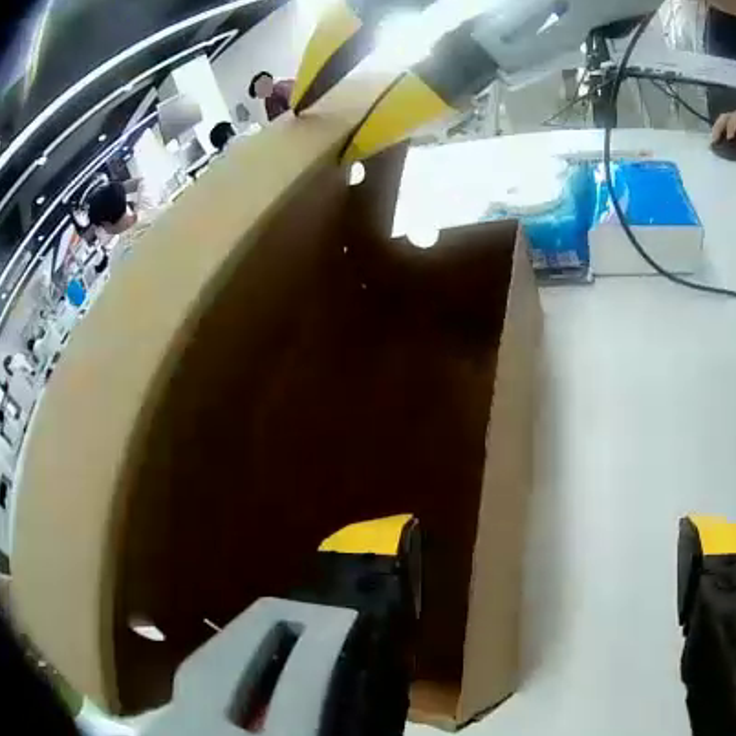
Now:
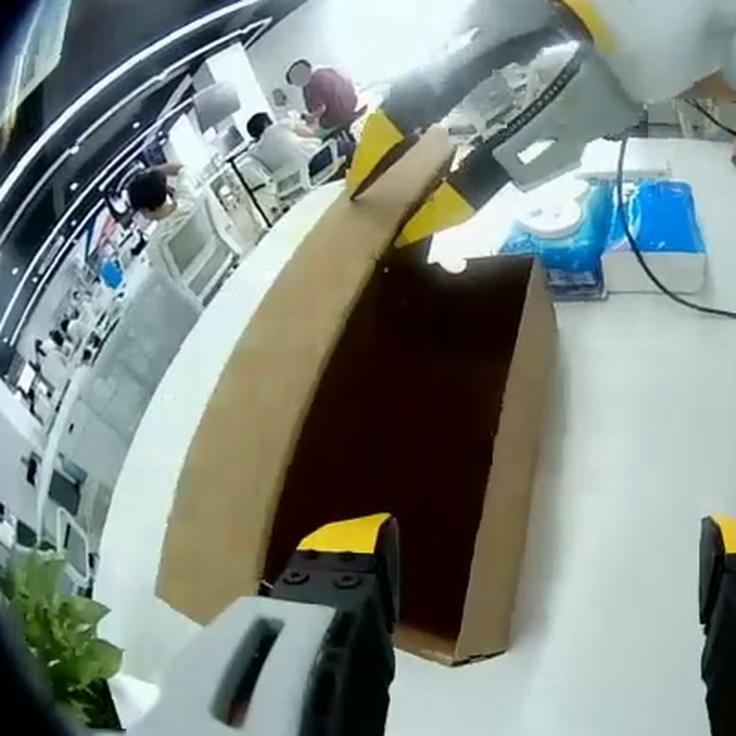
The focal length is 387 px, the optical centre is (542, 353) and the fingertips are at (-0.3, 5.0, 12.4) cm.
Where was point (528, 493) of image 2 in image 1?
[523, 505]
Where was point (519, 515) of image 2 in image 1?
[516, 531]
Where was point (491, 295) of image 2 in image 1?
[471, 267]
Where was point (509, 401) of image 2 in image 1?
[501, 389]
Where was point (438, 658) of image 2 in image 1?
[439, 722]
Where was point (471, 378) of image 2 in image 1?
[451, 367]
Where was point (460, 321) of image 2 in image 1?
[432, 309]
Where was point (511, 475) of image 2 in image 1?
[509, 475]
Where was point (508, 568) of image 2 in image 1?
[504, 601]
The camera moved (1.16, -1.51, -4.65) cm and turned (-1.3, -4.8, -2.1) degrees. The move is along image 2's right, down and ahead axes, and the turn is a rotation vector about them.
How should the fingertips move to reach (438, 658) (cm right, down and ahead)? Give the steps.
Same point in image 1: (439, 722)
Lens distortion: too large to triangulate
Depth: about 15.3 cm
Right of the camera: about -5.6 cm
Down from the camera: about 16.3 cm
Offset = (right, down, depth) - fingertips = (-5.6, 16.3, 15.3) - (-0.3, 5.0, 12.4) = (-5.3, 11.3, 2.9) cm
If I closed now, would that point be between the fingertips? no
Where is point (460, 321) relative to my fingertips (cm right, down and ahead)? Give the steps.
Same point in image 1: (432, 309)
Lens distortion: small
Corrected for the turn = (432, 309) rotated by (1.3, 4.8, 2.1) degrees = (468, 298)
Shift in y = 298 - 321 = -23 px
Pixels from centre = 298 - 353 = -55 px
Depth = (focal length * move down - pixels from centre * move ahead) / shift = (387 * (-1.51) - (-55) * (-4.65)) / (-23) = (-584.37 - 255.75) / (-23) = -840.12 / (-23) = 36.5 cm
Right of the camera: about -7.9 cm
Down from the camera: about -3.1 cm
Offset = (right, down, depth) - fingertips = (-7.9, -3.1, 36.5) - (-0.3, 5.0, 12.4) = (-7.6, -8.1, 24.1) cm
If I closed now, would that point be between the fingertips? no
